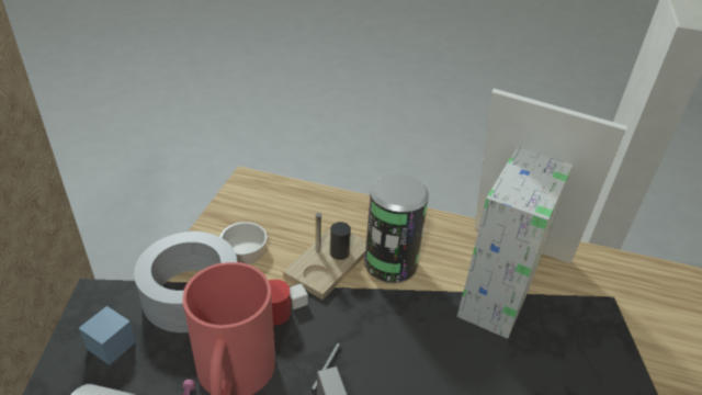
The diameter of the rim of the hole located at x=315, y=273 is 1.2 in.
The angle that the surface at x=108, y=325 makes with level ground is 0 deg.
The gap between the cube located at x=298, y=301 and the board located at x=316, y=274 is 0.3 in.
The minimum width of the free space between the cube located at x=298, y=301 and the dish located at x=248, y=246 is 2.8 in.
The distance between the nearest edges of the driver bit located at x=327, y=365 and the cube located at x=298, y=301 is 2.5 in.
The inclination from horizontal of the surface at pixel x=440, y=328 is 0 deg.
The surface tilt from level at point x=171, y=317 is 90 deg.
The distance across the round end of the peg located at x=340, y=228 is 1.0 in.
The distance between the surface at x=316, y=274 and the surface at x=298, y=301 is 2.1 in.
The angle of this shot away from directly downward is 51 deg.
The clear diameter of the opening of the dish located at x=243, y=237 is 2.1 in.
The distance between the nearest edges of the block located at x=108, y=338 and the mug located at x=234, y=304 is 2.9 in.
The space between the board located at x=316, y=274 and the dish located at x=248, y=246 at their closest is 1.6 in.
